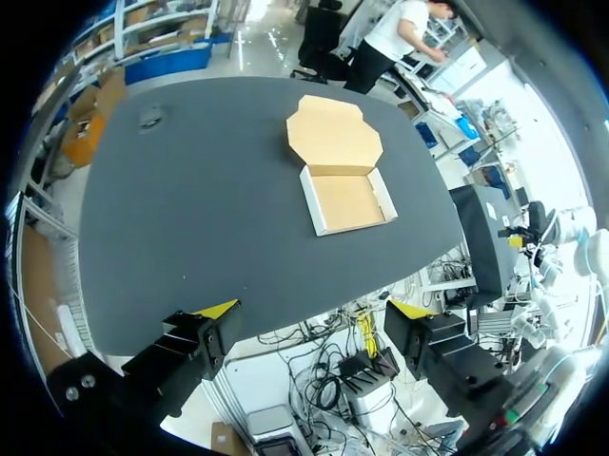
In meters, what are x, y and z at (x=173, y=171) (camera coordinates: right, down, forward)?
(-0.281, -0.128, 0.317)

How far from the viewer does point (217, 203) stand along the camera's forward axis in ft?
1.11

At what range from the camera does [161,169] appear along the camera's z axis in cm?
30.6

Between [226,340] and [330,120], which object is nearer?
[226,340]

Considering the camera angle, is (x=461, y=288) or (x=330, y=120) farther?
(x=461, y=288)

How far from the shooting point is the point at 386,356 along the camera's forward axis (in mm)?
1106

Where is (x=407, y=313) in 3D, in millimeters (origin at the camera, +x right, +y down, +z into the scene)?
(44, 36, 81)

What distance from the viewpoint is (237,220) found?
0.34m

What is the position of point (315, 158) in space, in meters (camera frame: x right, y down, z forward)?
(0.004, -0.162, 0.399)

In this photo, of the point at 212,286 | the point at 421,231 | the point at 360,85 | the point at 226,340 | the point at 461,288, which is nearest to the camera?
the point at 226,340

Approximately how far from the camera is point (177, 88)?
36.3 cm

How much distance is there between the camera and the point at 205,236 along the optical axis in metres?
0.31

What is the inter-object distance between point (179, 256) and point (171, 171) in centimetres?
17.8

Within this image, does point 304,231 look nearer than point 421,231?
Yes

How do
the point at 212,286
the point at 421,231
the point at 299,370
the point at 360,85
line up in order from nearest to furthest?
the point at 212,286 < the point at 421,231 < the point at 299,370 < the point at 360,85

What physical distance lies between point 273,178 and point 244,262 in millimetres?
183

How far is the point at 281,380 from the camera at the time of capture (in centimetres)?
83.0

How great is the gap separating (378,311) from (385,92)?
120.43 inches

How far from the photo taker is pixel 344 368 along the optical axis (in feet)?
3.12

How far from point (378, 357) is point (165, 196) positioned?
137.1 centimetres

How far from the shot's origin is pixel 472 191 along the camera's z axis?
0.90m

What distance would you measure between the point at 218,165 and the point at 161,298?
27.7 centimetres

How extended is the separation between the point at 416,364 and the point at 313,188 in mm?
355
